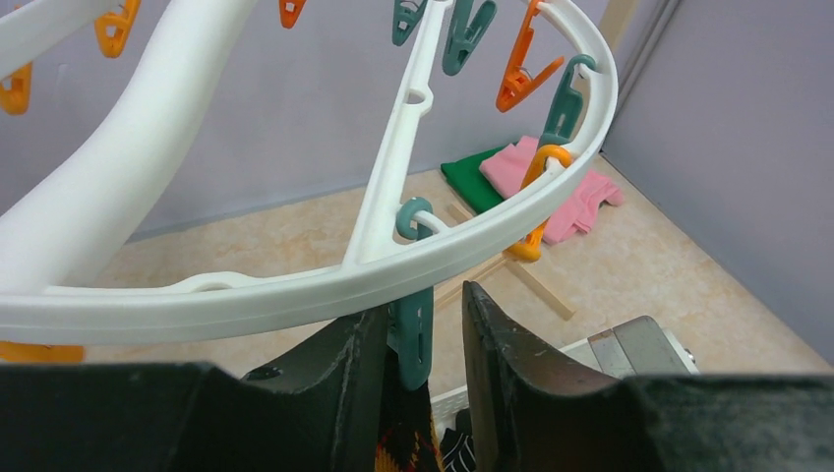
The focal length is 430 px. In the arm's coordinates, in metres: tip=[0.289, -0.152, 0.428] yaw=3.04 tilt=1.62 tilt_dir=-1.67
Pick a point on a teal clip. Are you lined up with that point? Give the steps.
Teal clip: at (409, 324)
Going straight down, the gripper lands at: (424, 291)
Offset right in the image ≈ -0.006 m
Offset up in the image ≈ -0.024 m
Image right, in the arm's axes = (cos(yaw), sin(yaw)) = (cos(3.04), sin(3.04)) = (-0.995, 0.101)
Image up, in the arm's axes = (-sin(yaw), cos(yaw)) = (-0.101, -0.995)
Move = offset right × image right + offset up × image up = -0.006 × (-0.995, 0.101) + (-0.024) × (-0.101, -0.995) = (0.008, 0.023) m
New position = tip + move = (0.289, -0.152) + (0.008, 0.023) = (0.297, -0.129) m
Length of the move = √(0.008² + 0.023²) = 0.024 m
Lined up (within 0.02 m)? 0.024 ≥ 0.02, so no
